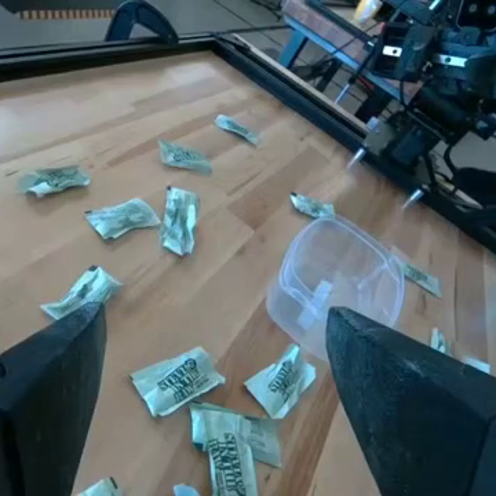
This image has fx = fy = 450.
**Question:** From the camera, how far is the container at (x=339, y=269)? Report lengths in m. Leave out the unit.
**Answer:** 0.420

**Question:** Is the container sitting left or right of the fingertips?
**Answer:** right

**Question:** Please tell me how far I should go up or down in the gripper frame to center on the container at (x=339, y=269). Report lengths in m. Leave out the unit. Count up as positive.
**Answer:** -0.103

